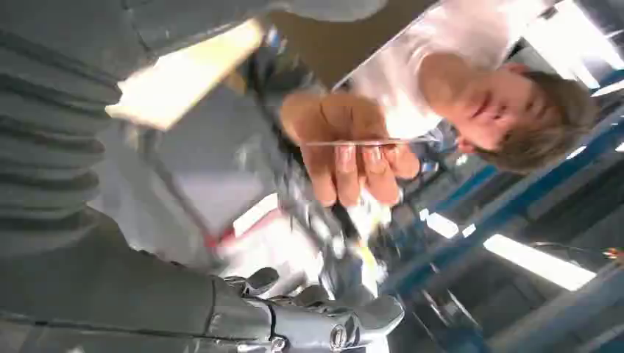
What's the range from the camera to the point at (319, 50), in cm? 32.1 centimeters
